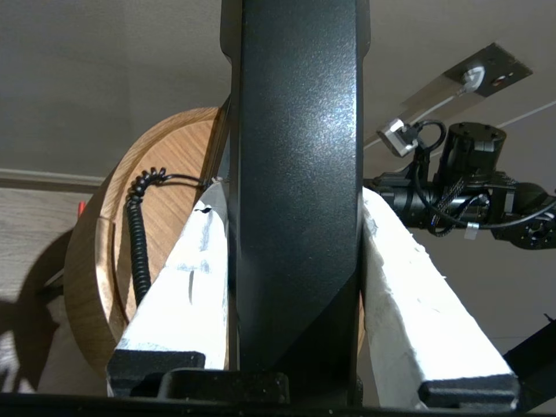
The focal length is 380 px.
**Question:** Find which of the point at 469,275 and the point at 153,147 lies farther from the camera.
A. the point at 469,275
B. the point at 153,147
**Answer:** A

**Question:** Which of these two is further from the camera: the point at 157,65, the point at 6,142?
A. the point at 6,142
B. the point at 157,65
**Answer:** A

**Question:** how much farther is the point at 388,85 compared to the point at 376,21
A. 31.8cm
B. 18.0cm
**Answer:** B

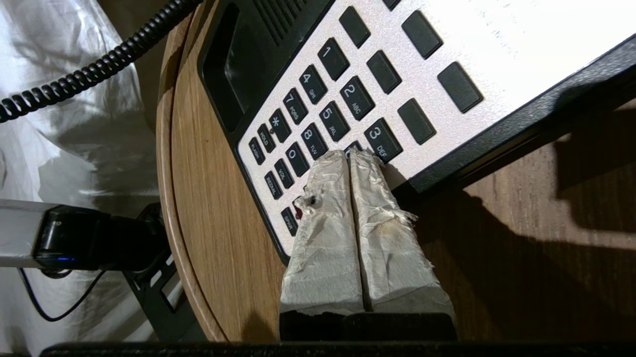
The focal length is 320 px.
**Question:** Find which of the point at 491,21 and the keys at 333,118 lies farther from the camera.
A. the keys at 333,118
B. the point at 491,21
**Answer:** A

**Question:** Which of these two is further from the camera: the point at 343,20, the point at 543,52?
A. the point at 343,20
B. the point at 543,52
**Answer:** A

